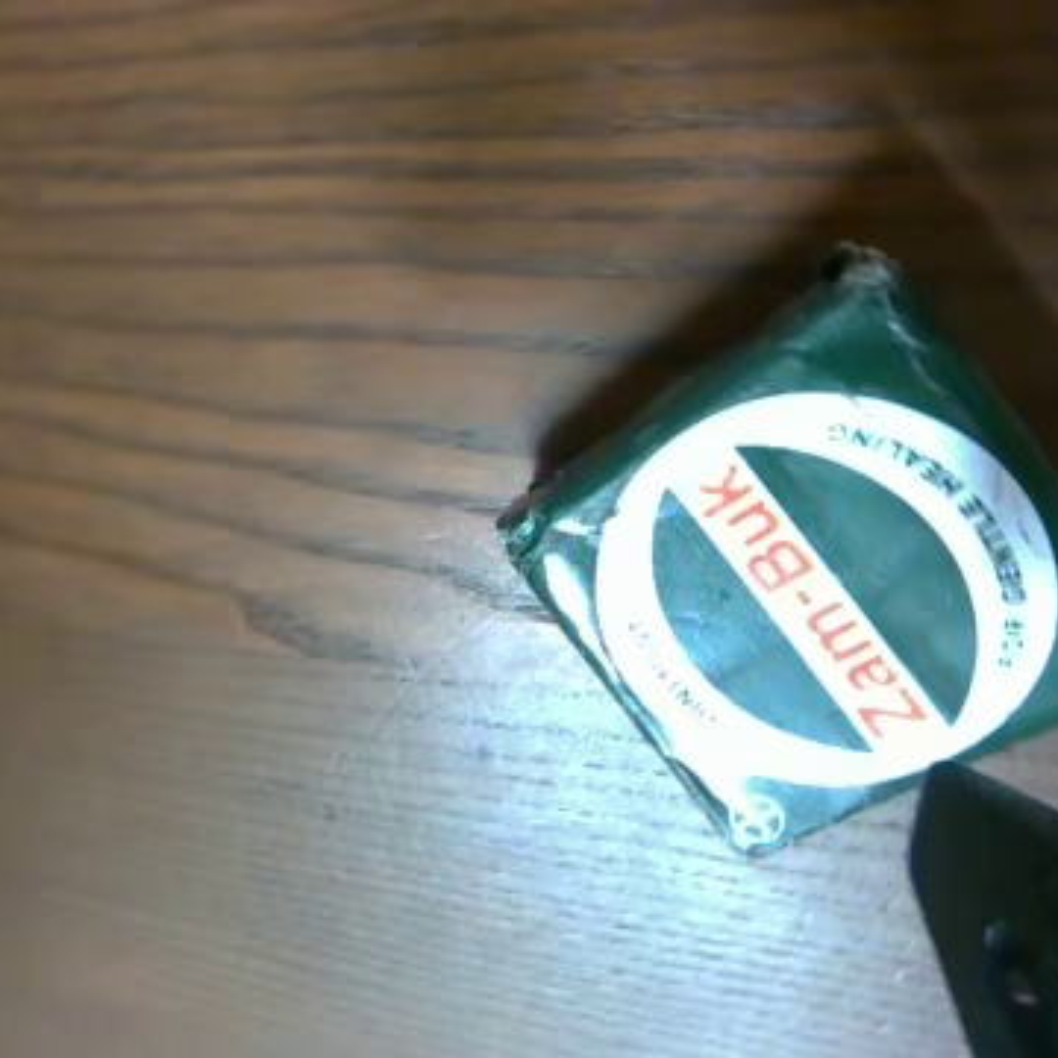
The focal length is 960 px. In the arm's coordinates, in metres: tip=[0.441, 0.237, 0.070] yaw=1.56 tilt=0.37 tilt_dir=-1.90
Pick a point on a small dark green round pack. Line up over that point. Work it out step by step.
Small dark green round pack: pixel (833, 583)
Where the gripper would land: (569, 594)
Offset right in the image ≈ 0.039 m
Offset up in the image ≈ 0.018 m
Image right, in the arm's axes = (cos(yaw), sin(yaw)) = (cos(1.56), sin(1.56)) = (0.011, 1.000)
Image up, in the arm's axes = (-sin(yaw), cos(yaw)) = (-1.000, 0.011)
Move = offset right × image right + offset up × image up = 0.039 × (0.011, 1.000) + 0.018 × (-1.000, 0.011) = (-0.018, 0.039) m
Target = tip + move = (0.441, 0.237) + (-0.018, 0.039) = (0.423, 0.276) m
Length of the move = √((-0.018)² + 0.039²) = 0.043 m
Lined up already (within 0.02 m)? 0.043 ≥ 0.02, so no
